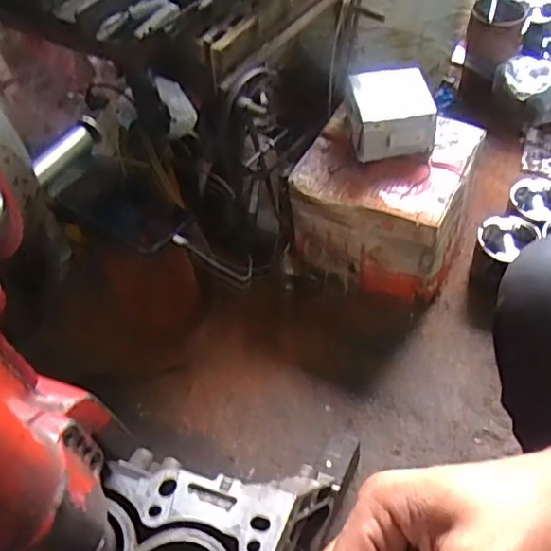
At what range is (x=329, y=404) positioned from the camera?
80.1 centimetres

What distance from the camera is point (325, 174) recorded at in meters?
0.85

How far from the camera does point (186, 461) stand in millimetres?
769

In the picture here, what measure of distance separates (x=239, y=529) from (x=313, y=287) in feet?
1.74

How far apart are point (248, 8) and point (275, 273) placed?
360mm

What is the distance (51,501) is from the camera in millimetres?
336

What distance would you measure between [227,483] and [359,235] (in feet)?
1.50

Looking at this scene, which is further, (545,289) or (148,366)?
(148,366)

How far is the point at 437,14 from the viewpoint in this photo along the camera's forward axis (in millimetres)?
1129

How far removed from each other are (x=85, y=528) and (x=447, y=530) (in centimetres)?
24.2

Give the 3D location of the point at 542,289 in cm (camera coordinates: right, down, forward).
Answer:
(17.7, 0.9, 38.1)

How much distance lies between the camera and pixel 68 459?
0.37 metres

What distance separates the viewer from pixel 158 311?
0.90 meters

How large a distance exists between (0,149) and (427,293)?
0.67 metres

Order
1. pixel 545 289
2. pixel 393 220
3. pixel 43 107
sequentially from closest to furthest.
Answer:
pixel 545 289 < pixel 393 220 < pixel 43 107

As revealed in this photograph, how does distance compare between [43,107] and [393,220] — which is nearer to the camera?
[393,220]

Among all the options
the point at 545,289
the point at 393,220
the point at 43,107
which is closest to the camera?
the point at 545,289

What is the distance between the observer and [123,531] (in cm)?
46.0

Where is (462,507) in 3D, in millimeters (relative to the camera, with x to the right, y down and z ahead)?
(72, 90, 219)

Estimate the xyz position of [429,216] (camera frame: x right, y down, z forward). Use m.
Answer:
(0.204, -0.076, 0.785)

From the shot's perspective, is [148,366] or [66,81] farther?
[66,81]

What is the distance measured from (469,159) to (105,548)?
0.66 metres

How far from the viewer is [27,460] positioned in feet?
1.06
